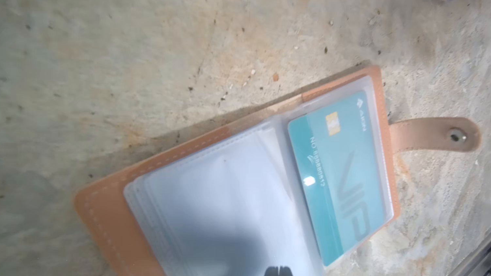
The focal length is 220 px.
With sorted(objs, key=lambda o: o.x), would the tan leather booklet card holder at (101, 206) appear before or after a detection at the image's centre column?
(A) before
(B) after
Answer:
A
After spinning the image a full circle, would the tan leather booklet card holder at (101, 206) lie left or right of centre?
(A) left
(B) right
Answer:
A
